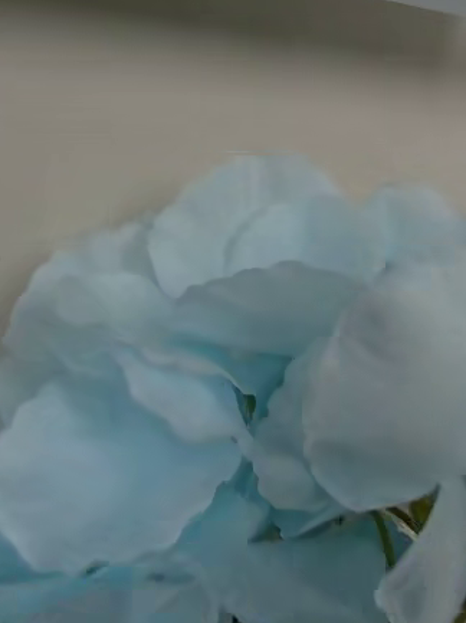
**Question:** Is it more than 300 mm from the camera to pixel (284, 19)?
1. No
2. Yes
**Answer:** 1.

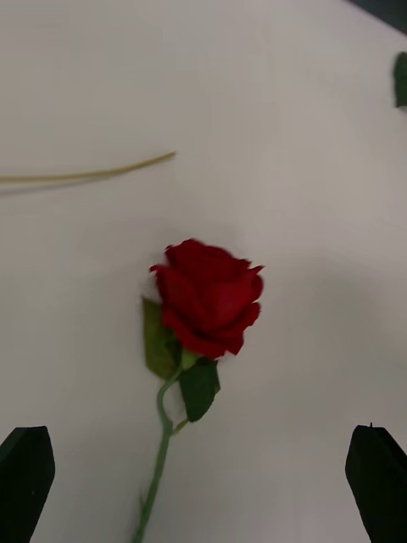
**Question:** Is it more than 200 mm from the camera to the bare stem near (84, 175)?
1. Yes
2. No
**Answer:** 1.

